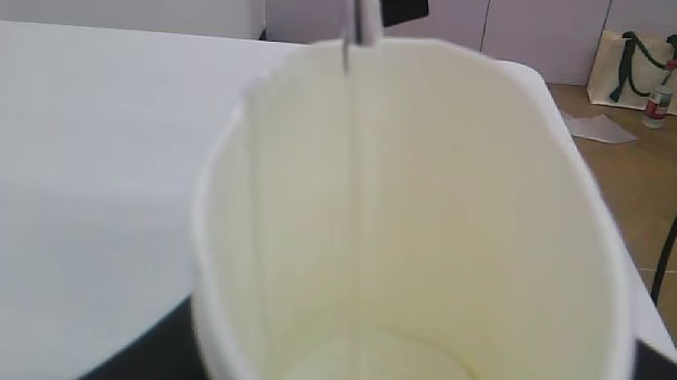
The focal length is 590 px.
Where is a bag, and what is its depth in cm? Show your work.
Location: (629, 67)
Opposite edges: (642, 109), (652, 38)
Apparent span = sqrt((652 - 642)**2 + (109 - 38)**2) = 72 px
True span ~ 24.4 cm
Distance from the camera = focal length * true span / apparent span = 590 * 24.4 / 72 = 199.9 cm
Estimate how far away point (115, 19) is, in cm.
97.6
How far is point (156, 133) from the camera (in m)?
0.358
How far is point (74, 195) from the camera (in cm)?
30.3
